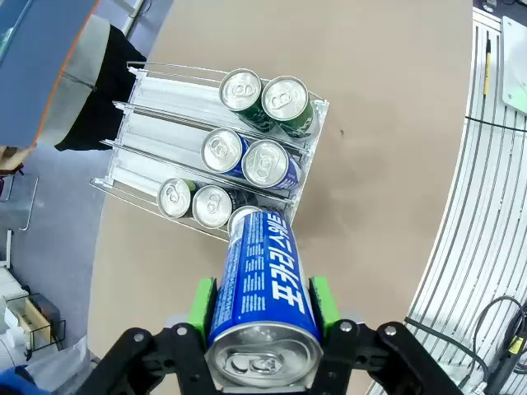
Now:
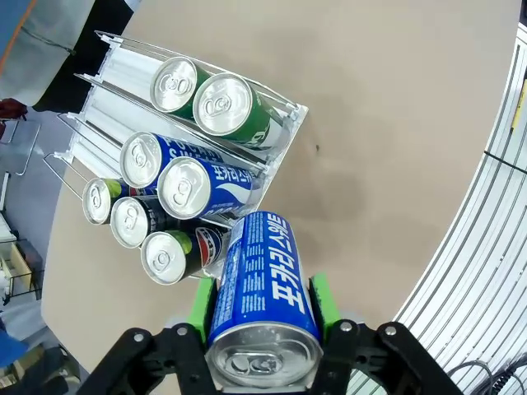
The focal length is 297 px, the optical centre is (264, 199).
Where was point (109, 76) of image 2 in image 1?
[143, 103]
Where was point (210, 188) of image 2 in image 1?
[287, 159]
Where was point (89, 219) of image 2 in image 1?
[165, 215]
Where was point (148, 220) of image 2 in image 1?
[231, 201]
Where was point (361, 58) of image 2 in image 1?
[360, 59]
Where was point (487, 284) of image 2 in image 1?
[494, 225]
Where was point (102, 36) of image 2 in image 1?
[130, 68]
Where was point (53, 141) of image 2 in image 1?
[53, 192]
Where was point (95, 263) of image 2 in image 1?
[150, 276]
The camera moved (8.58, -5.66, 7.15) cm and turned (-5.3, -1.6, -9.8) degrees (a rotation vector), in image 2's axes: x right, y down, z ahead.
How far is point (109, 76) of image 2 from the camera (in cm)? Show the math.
Match in image 1: (143, 103)
Lens distortion: too large to triangulate
Estimated depth ≈ 43.4 cm
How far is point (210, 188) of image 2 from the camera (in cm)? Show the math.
Match in image 1: (287, 159)
Lens distortion: small
With the camera's turn undone = (287, 159) rotated by (5.3, 1.6, 9.8) degrees = (305, 136)
Parallax in x = 305 − 210 = 95 px
Pixels from centre = 305 − 264 = 41 px
Depth = (focal length × move right − pixels from centre × move ahead) / parallax = (297 × 8.58 − 41 × 7.15) / 95 = (2548.26 − 293.15) / 95 = 2255.11 / 95 = 23.7 cm
